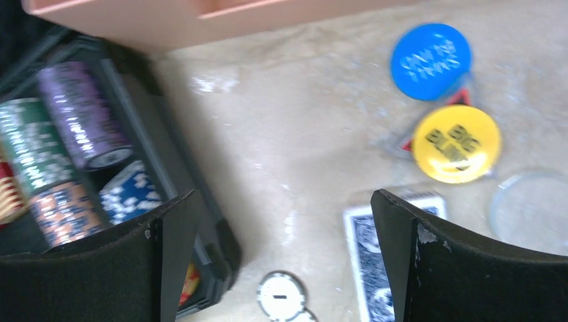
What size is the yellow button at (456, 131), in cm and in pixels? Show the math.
Real size ≈ 4.9 cm
Edges: (456, 104), (456, 182)
Apparent size = 182 - 104 = 78 px
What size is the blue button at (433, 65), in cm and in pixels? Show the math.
Real size ≈ 4.6 cm
Edges: (405, 34), (452, 85)
Apparent size = sqrt((452 - 405)^2 + (85 - 34)^2) = 69 px
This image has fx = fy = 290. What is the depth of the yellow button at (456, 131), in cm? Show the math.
Distance from the camera = focal length * real size / apparent size = 290 * 4.9 / 78 = 18.2 cm
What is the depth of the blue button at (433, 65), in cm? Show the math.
Distance from the camera = focal length * real size / apparent size = 290 * 4.6 / 69 = 19.3 cm
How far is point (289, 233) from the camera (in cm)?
23.3
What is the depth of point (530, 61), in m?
0.183
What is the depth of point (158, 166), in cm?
19.0
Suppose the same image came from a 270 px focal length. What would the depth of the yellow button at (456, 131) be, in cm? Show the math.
Distance from the camera = focal length * real size / apparent size = 270 * 4.9 / 78 = 17.0 cm
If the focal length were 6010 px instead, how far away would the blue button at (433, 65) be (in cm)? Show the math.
Distance from the camera = focal length * real size / apparent size = 6010 * 4.6 / 69 = 400.7 cm
